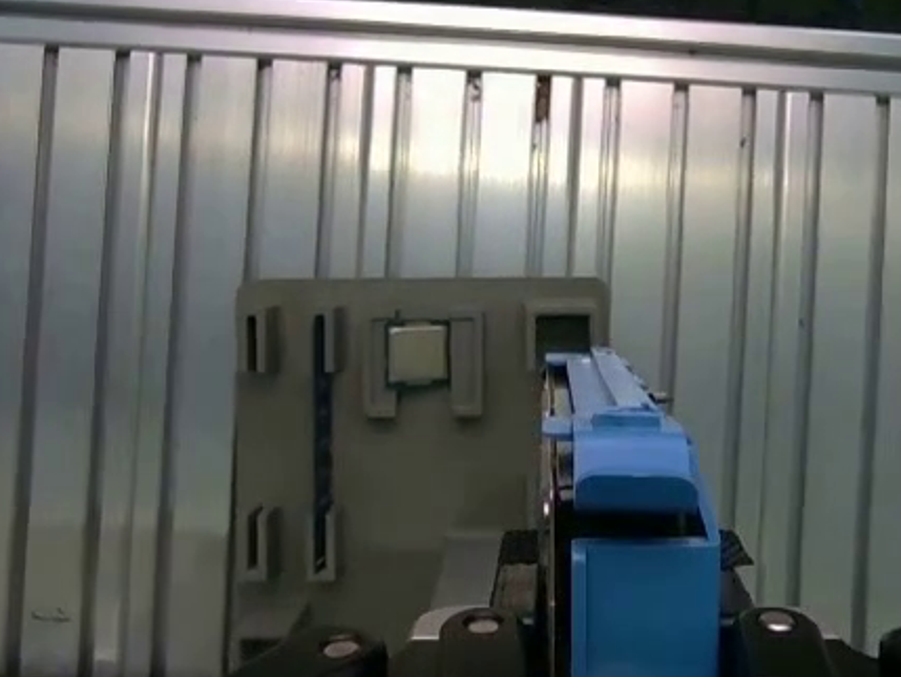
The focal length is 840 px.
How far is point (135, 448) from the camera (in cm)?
46.8
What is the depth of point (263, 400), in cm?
46.3
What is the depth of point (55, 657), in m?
0.461
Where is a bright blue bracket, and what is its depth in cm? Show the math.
Pixel: (641, 593)
Opposite edges: (572, 548), (716, 534)
Apparent size = sqrt((716 - 572)**2 + (548 - 534)**2) = 145 px
Physical size ~ 2.0 cm
Distance = focal length * physical size / apparent size = 840 * 2.0 / 145 = 11.6 cm
